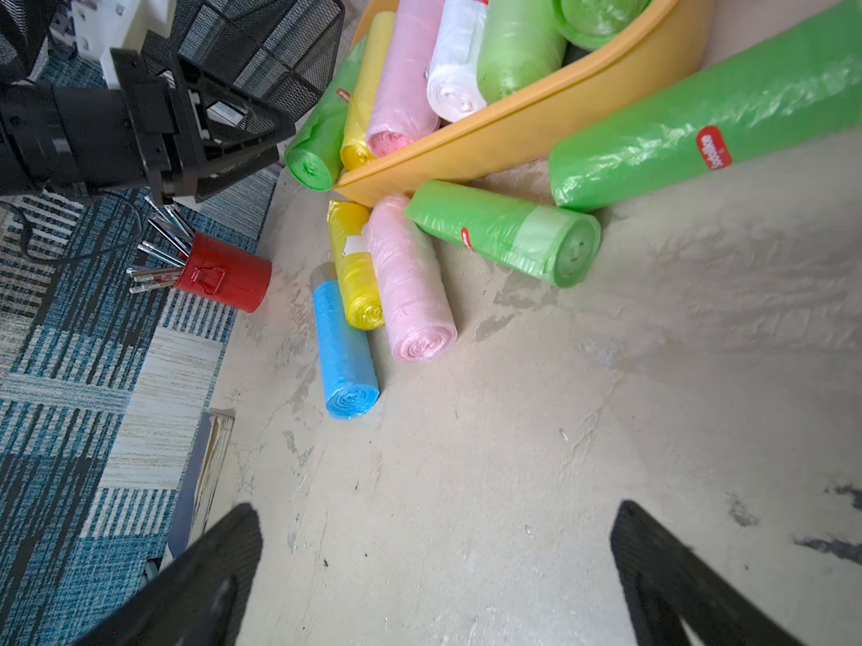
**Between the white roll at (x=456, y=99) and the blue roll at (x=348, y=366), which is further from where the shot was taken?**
The blue roll

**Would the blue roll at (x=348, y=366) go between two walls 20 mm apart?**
No

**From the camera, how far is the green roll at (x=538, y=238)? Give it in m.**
0.208 m

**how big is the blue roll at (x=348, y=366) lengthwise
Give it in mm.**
130 mm

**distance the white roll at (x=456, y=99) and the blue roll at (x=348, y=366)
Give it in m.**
0.210 m

